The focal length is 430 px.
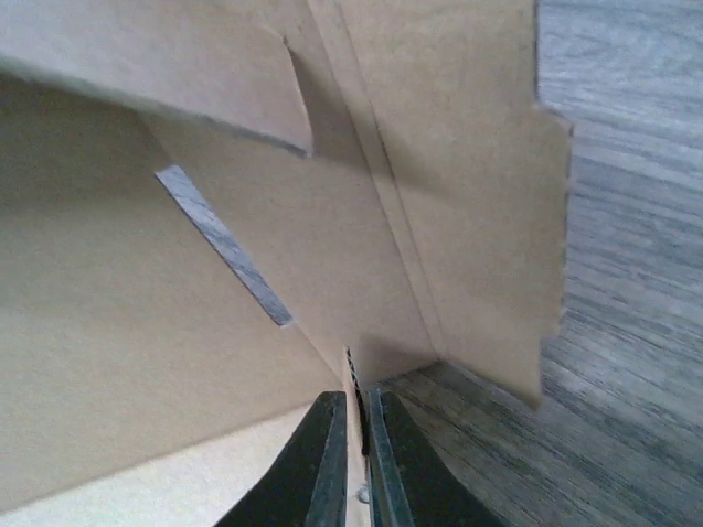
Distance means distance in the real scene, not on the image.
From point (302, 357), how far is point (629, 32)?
0.184 meters

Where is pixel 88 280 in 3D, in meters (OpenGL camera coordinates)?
(-0.053, -0.003, -0.086)

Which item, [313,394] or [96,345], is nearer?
[96,345]

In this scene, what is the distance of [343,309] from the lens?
0.339 ft

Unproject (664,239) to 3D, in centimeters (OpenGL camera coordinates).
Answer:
(9.3, 0.7, -12.8)

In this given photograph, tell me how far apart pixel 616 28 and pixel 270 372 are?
0.636 feet

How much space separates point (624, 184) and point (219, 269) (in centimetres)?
13.1

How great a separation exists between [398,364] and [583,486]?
0.054 meters

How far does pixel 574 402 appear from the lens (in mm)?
114

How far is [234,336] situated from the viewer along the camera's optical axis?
0.351ft

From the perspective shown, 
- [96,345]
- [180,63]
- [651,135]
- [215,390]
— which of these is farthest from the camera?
[651,135]

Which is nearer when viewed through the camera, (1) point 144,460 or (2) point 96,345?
(2) point 96,345

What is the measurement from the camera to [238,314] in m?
0.102

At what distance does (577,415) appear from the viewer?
11.2 cm

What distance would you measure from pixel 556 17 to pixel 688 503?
0.193m

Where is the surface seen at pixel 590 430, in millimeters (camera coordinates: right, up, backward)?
(61, -43, -109)

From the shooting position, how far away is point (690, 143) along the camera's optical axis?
141mm

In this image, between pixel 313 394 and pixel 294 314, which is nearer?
pixel 294 314

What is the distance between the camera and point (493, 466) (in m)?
0.112

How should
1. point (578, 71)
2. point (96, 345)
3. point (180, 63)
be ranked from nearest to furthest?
point (180, 63), point (96, 345), point (578, 71)

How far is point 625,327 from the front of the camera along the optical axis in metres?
0.119

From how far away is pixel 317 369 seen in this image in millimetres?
119

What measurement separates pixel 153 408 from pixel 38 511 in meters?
0.062
